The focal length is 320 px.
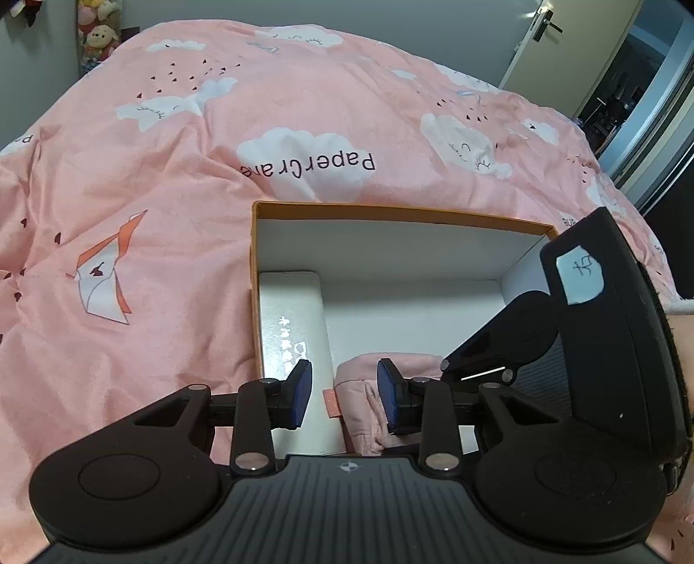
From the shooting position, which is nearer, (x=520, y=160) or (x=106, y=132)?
(x=106, y=132)

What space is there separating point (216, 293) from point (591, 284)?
265 mm

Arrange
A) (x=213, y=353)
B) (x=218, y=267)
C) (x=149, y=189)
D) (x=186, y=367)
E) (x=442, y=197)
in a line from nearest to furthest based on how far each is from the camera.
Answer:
(x=186, y=367)
(x=213, y=353)
(x=218, y=267)
(x=149, y=189)
(x=442, y=197)

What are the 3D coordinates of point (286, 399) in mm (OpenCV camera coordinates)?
(-20, 36, 99)

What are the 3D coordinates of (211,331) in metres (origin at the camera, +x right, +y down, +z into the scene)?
(-0.113, 0.035, 0.247)

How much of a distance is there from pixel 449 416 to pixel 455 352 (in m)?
0.122

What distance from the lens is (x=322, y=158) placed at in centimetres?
36.4

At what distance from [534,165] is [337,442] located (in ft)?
2.425

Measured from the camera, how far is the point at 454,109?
1.819ft

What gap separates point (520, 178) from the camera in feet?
1.780

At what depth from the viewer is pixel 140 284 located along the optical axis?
0.238 m

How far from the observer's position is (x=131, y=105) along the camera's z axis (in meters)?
0.387

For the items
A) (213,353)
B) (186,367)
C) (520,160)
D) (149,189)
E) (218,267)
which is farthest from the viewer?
(520,160)

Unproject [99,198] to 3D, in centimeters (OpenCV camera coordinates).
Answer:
(-28.6, -10.4, 27.8)

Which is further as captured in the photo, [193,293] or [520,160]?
[520,160]

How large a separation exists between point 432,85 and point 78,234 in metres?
0.841

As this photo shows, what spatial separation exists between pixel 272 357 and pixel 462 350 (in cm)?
13.8

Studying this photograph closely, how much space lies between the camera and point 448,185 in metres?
0.391

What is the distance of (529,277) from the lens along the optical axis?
33.2cm

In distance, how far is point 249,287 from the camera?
0.286m

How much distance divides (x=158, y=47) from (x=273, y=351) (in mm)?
837

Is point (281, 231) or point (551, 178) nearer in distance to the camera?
point (281, 231)

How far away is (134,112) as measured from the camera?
369mm
